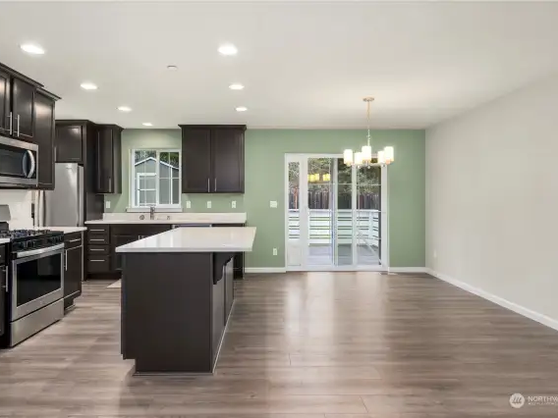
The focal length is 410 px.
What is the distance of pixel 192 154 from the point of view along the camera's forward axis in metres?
6.49

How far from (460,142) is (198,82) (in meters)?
3.75

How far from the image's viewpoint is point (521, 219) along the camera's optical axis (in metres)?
4.44

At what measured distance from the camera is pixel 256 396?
2415mm

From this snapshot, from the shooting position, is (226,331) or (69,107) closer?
(226,331)

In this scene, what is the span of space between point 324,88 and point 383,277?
335 cm

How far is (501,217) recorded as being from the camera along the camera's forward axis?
15.7 ft

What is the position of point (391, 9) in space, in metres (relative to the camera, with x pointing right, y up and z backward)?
(0.72, 1.29, -2.64)

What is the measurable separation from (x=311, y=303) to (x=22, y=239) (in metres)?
3.01

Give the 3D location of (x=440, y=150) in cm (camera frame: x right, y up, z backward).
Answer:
(252, 91, -641)

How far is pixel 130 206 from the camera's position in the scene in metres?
6.83

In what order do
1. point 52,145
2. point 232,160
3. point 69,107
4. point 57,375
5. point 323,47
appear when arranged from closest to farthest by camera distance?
point 57,375, point 323,47, point 52,145, point 69,107, point 232,160

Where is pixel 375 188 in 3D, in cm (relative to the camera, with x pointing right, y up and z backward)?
(167, 35, -707)

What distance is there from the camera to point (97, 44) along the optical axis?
321cm

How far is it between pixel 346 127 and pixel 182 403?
5328 millimetres

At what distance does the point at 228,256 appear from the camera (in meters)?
2.95

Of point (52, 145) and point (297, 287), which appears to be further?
point (297, 287)

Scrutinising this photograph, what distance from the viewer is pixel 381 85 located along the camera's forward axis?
14.3 feet

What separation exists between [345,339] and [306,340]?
13.0 inches

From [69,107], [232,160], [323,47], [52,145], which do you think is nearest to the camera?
[323,47]

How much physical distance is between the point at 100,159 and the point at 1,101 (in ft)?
9.98

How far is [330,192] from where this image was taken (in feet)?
23.0

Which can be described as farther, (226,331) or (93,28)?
(226,331)
